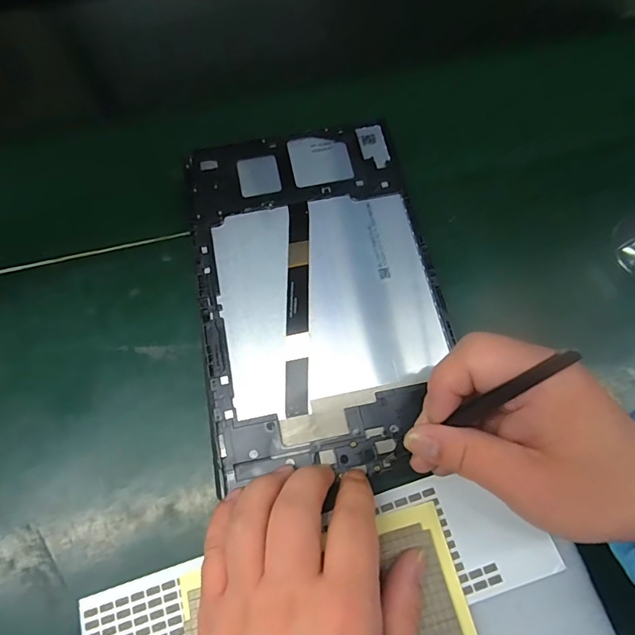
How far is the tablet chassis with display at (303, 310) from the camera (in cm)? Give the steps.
Edges: (377, 124), (377, 492)
Actual size ≈ 23.6 cm
Size in the image = 492 - 124 = 368 px
Focal length ≈ 450 px
Depth = focal length * actual size / size in the image = 450 * 23.6 / 368 = 28.9 cm
